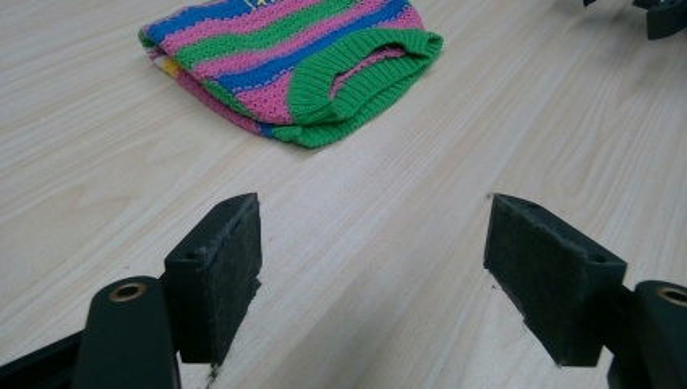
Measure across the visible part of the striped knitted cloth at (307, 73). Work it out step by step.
Actual size ≈ 15.9 cm
Edge pixels: (167, 73), (420, 73)
Size in pixels = 420 - 167 = 253 px
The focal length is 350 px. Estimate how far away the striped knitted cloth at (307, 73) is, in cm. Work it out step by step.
Distance = focal length * actual size / size in pixels = 350 * 15.9 / 253 = 22.0 cm
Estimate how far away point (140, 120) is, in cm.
19.5
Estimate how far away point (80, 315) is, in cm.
13.5
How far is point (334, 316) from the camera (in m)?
0.142
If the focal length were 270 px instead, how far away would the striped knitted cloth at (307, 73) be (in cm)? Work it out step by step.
Distance = focal length * actual size / size in pixels = 270 * 15.9 / 253 = 17.0 cm
